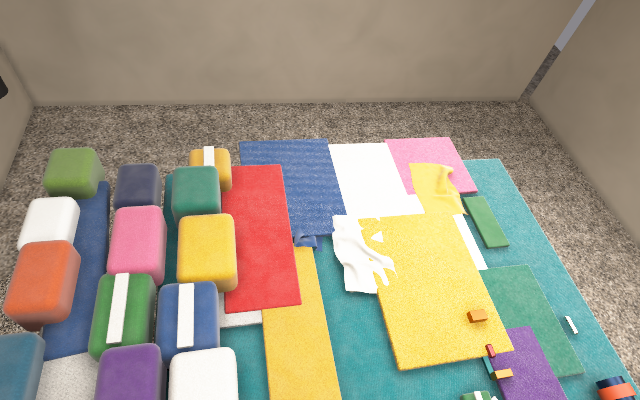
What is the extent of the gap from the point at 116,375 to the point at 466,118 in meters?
2.89

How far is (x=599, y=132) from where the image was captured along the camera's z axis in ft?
8.77

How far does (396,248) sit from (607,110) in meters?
2.26

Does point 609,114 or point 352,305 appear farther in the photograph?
point 609,114

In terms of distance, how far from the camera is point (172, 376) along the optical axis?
2.877 feet

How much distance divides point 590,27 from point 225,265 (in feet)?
9.86

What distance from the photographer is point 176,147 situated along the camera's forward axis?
2.47m

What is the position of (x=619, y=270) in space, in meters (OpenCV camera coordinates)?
(1.791, 0.422, 2.332)

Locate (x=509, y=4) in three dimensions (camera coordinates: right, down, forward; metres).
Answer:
(1.238, -1.278, 2.548)

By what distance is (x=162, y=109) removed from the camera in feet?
8.73

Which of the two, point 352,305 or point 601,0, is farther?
point 601,0

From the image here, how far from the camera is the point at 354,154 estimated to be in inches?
60.16

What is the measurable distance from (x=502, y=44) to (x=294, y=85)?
151.9 centimetres

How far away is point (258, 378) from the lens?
3.323ft

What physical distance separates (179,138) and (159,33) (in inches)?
24.62

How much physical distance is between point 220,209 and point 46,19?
178.9cm

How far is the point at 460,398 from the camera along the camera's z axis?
1.04 meters

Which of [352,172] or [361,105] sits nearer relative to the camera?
[352,172]

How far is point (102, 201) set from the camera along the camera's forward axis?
1205mm

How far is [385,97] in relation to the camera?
3.00 meters

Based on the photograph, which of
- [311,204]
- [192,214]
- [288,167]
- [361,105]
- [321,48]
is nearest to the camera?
[192,214]

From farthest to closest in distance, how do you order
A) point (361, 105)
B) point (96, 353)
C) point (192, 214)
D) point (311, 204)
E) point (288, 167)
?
point (361, 105) → point (288, 167) → point (311, 204) → point (192, 214) → point (96, 353)

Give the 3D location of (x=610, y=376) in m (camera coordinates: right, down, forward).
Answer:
(0.848, 0.515, 1.138)
